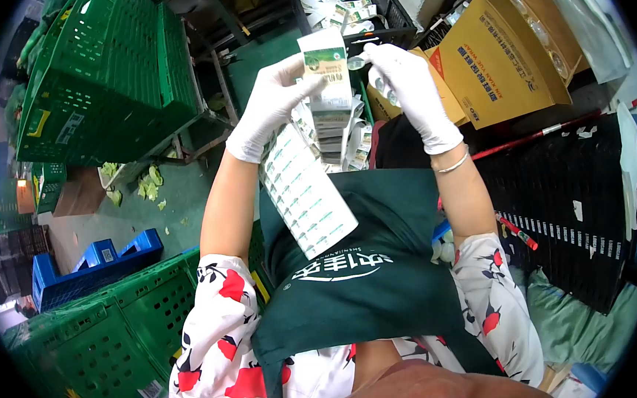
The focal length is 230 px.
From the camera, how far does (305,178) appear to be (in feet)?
0.94

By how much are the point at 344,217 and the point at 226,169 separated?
0.17m

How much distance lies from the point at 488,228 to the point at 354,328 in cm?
26.9

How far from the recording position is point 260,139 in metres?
0.28

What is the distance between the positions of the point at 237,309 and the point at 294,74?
297mm

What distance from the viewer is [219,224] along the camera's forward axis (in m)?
0.31

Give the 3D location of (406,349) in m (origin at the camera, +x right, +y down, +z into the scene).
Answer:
(0.087, 0.149, 0.176)

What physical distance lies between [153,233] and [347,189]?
140.5 cm

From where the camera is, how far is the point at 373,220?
51.4cm

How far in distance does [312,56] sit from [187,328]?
36.7cm

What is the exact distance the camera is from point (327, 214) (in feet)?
0.94

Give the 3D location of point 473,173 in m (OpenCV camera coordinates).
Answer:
(0.219, -0.034, 0.264)

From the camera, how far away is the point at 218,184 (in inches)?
11.82

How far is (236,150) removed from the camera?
0.897ft

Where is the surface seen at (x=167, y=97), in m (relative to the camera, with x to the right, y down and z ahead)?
(-0.442, -0.291, 0.506)

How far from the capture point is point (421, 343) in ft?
0.58

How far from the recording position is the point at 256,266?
729 millimetres

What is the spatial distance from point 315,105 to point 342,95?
0.04m
